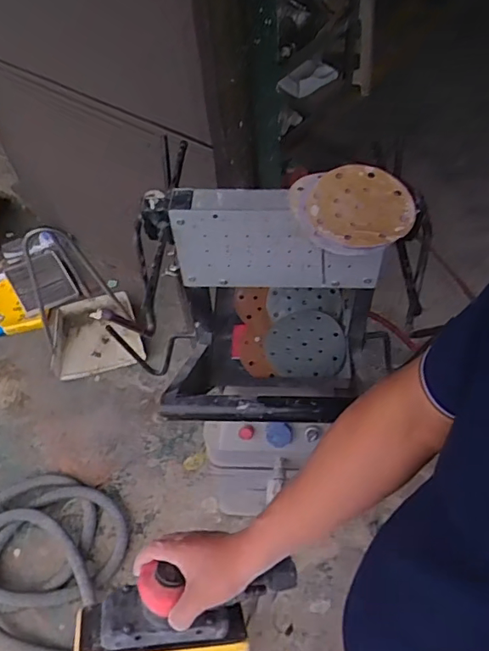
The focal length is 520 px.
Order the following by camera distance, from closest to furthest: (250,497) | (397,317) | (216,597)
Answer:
(216,597)
(250,497)
(397,317)

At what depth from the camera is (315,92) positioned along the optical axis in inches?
91.36

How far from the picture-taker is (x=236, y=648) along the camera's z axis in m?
0.604

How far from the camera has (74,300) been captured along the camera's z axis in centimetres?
194.4

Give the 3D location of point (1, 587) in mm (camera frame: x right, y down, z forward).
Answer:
(-641, 691, 1368)

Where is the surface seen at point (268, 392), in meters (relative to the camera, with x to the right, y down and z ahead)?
(0.043, 0.119, 0.925)

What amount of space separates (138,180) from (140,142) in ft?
0.648

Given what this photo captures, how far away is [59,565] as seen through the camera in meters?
1.480

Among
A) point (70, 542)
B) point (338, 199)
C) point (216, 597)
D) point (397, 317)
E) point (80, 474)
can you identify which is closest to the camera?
point (216, 597)

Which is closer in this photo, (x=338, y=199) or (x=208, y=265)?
(x=338, y=199)

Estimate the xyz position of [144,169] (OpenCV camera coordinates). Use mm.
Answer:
(-298, -468, 1549)

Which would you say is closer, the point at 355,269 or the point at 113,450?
the point at 355,269

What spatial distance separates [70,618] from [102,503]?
298 millimetres

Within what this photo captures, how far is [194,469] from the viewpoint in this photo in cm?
160.7

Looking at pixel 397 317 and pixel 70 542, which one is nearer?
pixel 70 542

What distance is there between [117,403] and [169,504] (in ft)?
1.353

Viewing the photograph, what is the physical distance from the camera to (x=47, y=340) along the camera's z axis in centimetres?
185.1

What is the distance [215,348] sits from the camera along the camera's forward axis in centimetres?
98.7

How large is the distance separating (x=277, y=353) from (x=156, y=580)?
0.473 metres

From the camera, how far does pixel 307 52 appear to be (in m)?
2.125

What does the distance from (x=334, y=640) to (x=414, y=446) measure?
1066mm

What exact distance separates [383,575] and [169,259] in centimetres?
71.2

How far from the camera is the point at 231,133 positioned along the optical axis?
1.183 meters
